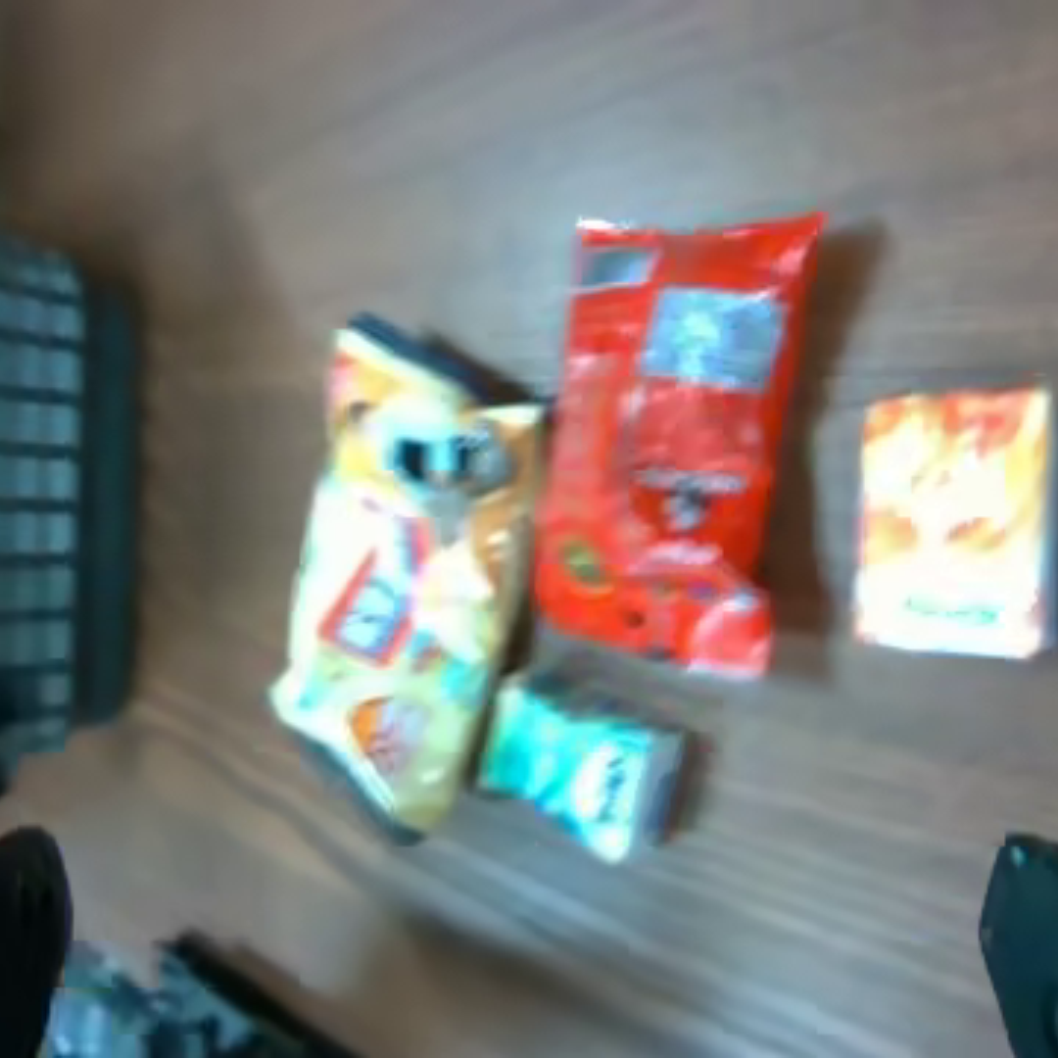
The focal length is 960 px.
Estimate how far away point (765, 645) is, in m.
0.341
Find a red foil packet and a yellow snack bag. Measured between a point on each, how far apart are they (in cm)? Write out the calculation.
Red foil packet: pixel (689, 295), depth ≈ 32.1 cm
Yellow snack bag: pixel (412, 559), depth ≈ 43.6 cm
Offset across the image ≈ 14.1 cm
Depth offset = 43.6 - 32.1 = 11.5 cm
Straight-line distance = sqrt(offset across the image^2 + depth offset^2) = sqrt(14.1^2 + 11.5^2) = 18.2 cm
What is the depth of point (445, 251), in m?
0.455
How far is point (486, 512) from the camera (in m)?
0.400
